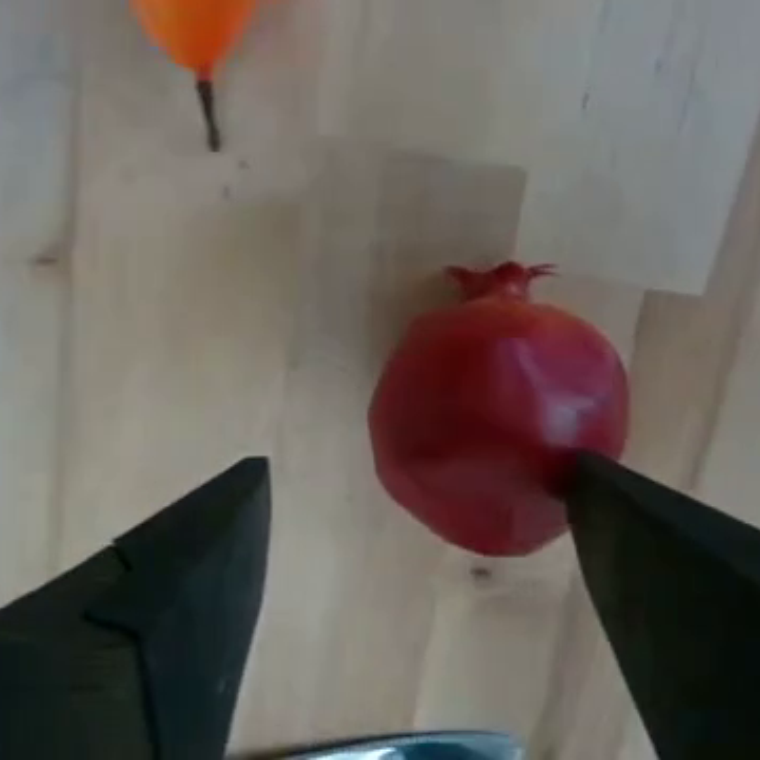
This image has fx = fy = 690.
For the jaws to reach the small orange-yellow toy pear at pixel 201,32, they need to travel 3.7 centimeters left, 6.9 centimeters up and 2.6 centimeters forward.
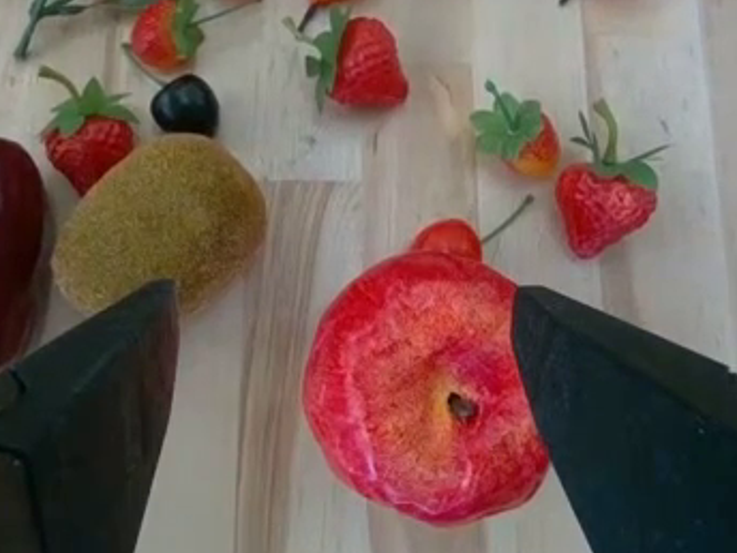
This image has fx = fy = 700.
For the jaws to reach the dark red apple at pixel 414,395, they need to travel 2.4 centimeters right, 5.8 centimeters down and 5.8 centimeters forward.
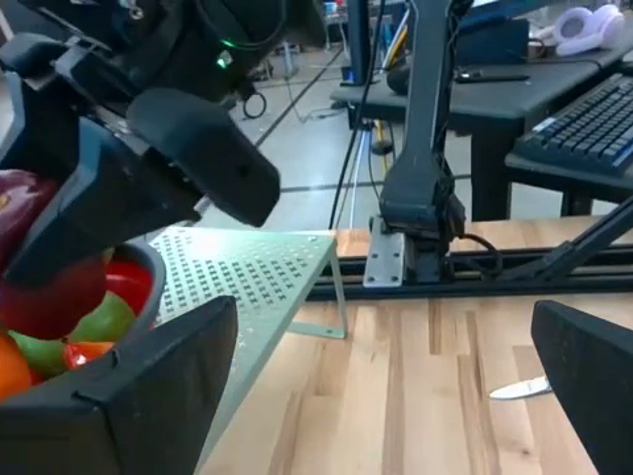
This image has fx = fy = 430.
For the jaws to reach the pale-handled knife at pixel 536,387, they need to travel 17.0 centimeters right, 21.5 centimeters down and 24.0 centimeters forward.
